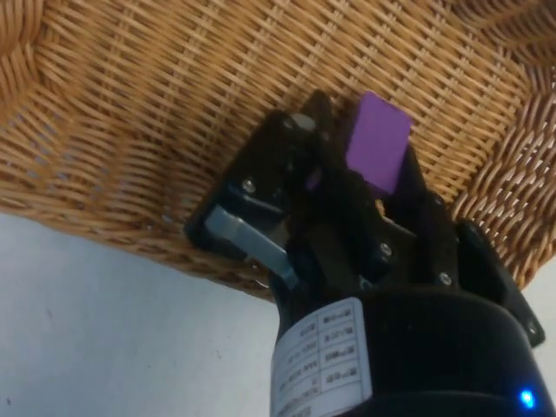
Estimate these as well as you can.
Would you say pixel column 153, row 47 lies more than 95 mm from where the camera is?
yes

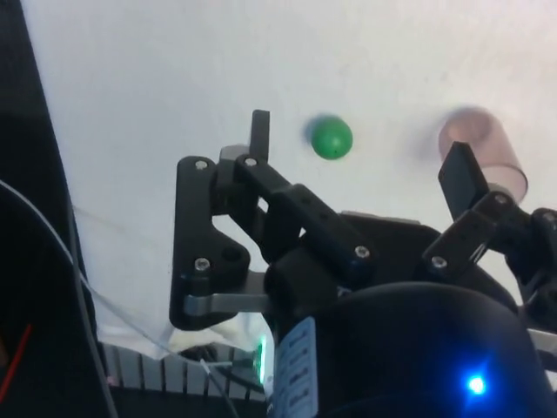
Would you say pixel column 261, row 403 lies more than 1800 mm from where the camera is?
no

